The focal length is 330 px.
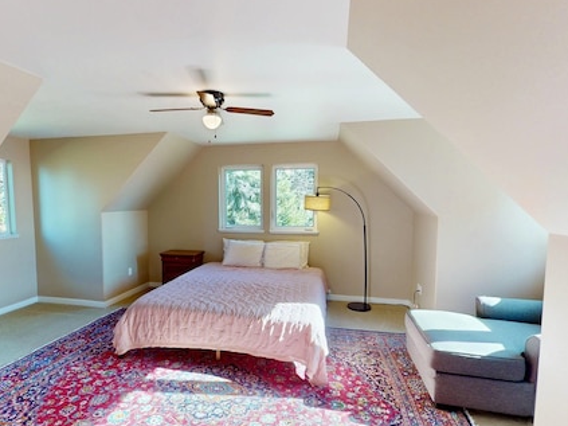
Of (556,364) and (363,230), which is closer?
(556,364)

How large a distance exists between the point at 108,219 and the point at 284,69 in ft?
11.4

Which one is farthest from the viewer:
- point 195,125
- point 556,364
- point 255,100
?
point 195,125

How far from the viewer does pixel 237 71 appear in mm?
2229

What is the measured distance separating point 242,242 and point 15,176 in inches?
127

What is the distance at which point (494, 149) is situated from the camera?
1.43 m

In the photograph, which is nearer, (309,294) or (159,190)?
(309,294)

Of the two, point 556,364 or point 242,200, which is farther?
point 242,200

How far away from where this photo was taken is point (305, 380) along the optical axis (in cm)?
263

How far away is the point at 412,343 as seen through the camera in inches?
114

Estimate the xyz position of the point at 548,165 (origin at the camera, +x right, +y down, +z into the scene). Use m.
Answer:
(0.87, -0.15, 1.18)

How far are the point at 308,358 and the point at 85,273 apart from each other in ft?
11.4

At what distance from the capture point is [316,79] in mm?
2425

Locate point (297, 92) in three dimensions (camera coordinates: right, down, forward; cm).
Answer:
(9, -97, 269)

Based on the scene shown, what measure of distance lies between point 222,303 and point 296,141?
2.81 meters

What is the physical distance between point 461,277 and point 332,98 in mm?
2244

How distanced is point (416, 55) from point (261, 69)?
3.62ft

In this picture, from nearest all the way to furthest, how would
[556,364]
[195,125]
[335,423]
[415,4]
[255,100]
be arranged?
[415,4], [556,364], [335,423], [255,100], [195,125]

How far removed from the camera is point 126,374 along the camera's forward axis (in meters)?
2.58

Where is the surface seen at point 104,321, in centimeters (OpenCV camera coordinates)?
(-219, 132, 371)

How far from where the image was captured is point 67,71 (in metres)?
2.09

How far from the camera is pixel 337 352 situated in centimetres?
313

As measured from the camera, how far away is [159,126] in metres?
3.75
